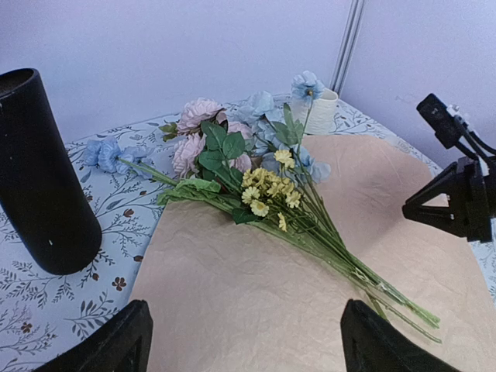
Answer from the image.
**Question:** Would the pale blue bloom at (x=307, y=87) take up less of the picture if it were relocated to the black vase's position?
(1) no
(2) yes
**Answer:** (1) no

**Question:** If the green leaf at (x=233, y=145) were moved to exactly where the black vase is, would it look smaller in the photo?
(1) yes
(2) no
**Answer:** (2) no

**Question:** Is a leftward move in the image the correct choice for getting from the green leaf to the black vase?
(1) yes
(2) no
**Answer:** (1) yes

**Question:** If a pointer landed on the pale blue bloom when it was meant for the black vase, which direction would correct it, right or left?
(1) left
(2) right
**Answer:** (1) left

